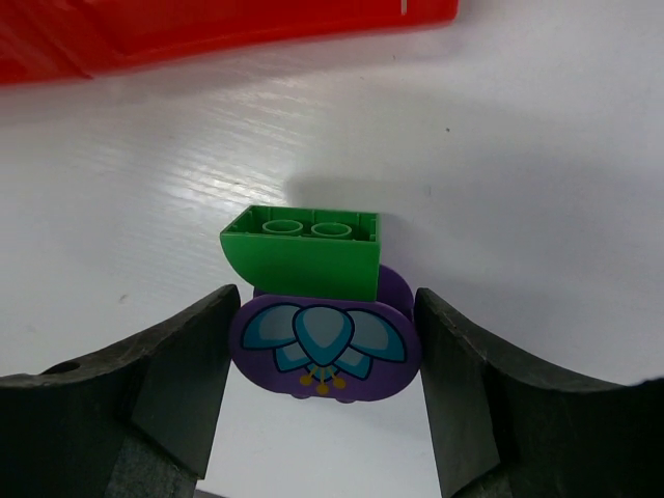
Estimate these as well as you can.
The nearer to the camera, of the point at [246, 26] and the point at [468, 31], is the point at [246, 26].
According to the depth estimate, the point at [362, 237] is 133 millimetres from the camera.
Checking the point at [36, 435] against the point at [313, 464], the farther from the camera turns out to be the point at [313, 464].
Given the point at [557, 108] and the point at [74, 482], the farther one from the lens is the point at [557, 108].
